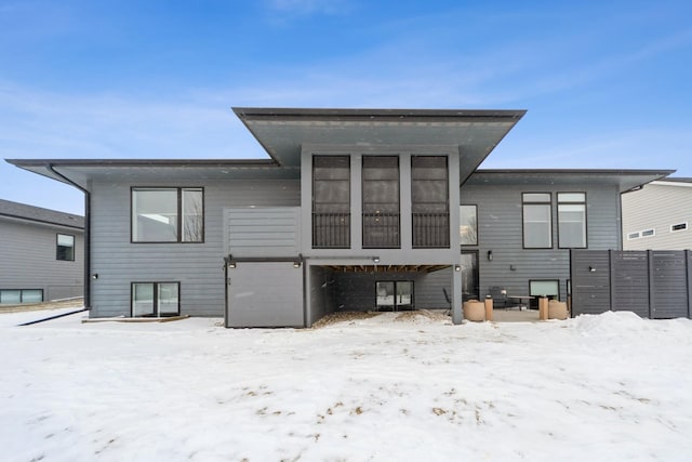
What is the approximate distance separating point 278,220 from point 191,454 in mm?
6340

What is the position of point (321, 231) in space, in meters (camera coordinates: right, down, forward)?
(-0.62, 0.00, 8.98)

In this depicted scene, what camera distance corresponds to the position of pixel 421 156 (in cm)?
910

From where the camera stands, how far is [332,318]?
10469 mm

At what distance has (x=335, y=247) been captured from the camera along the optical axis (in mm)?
8930

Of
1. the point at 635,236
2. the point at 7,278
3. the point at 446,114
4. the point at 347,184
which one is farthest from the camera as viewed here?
the point at 635,236

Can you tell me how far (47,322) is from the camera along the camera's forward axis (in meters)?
10.5

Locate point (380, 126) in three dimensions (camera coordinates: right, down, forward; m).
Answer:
(0.77, -2.37, 7.96)

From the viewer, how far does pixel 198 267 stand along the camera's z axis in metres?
11.3

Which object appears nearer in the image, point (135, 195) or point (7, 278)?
point (135, 195)

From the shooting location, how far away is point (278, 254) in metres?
8.79

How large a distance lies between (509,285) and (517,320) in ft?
9.76

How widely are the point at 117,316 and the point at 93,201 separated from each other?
3.72 m

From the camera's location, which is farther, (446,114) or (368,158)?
(368,158)

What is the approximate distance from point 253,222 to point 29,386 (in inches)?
203

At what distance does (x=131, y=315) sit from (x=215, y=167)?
5.42 m

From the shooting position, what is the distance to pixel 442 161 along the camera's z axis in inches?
358

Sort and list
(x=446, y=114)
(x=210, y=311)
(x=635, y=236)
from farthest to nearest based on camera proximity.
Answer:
(x=635, y=236) > (x=210, y=311) > (x=446, y=114)

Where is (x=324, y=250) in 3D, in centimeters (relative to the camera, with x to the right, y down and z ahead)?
(-53, 49, 887)

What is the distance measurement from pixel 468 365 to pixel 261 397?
9.79 feet

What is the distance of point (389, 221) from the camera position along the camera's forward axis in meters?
9.00

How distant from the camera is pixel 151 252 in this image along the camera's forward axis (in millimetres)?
11250
